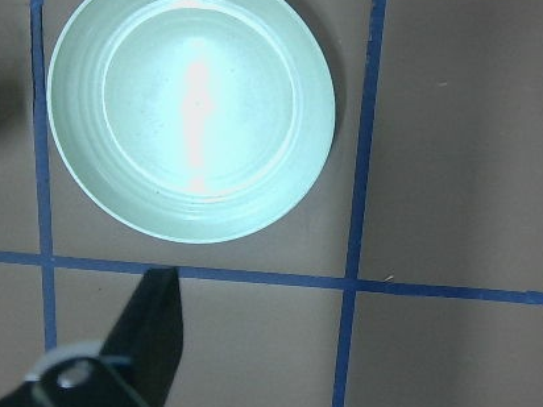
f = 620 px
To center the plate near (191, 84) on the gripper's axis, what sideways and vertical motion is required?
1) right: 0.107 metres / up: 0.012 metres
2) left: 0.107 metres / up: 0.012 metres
2
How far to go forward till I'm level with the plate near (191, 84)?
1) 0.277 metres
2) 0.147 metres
1
